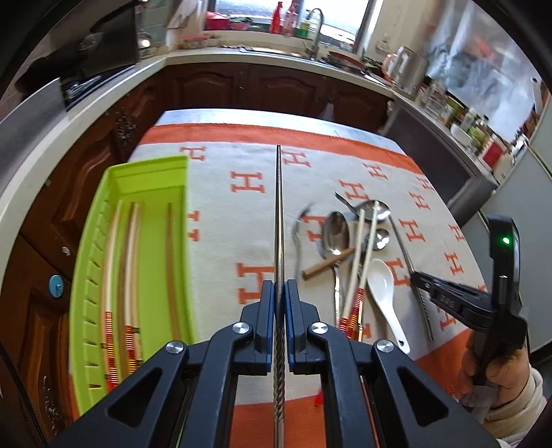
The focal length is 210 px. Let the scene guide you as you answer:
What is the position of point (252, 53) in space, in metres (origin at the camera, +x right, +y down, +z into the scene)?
(-0.092, -0.743, 0.637)

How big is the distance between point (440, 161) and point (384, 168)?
0.494 m

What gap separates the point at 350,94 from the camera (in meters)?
0.805

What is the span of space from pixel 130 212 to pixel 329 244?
247 mm

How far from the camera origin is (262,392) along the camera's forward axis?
145 mm

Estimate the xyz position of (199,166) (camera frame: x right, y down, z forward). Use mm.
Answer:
(-114, -102, 296)

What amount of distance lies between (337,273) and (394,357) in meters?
0.174

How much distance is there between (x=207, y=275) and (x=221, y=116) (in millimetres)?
372

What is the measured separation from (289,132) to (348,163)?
138 mm

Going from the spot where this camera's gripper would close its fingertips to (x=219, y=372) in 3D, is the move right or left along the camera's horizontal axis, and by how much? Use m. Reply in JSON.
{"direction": "left", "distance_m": 0.017}

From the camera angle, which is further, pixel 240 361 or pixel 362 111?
pixel 362 111

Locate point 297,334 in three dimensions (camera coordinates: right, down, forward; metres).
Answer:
(0.009, 0.039, 0.075)

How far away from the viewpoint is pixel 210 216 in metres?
0.246

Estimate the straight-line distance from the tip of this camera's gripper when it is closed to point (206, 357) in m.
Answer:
0.075

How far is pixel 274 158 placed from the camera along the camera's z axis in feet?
1.110

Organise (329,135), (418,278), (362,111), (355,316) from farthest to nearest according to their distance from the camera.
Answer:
1. (362,111)
2. (329,135)
3. (418,278)
4. (355,316)

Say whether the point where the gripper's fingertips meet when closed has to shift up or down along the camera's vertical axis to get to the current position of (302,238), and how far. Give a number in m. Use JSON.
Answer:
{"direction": "up", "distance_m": 0.029}

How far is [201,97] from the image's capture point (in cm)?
72.7

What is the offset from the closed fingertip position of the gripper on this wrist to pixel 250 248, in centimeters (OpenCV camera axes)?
(-2.6, -1.8, 9.9)

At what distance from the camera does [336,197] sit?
0.308m

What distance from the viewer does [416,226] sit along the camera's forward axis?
31.2cm

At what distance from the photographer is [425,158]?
0.695 m

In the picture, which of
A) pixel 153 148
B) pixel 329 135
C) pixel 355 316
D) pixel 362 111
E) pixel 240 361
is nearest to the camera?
pixel 240 361

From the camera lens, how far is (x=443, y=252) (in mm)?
291

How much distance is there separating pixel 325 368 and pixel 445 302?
7.07 inches

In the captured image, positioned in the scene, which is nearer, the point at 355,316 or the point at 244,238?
the point at 355,316
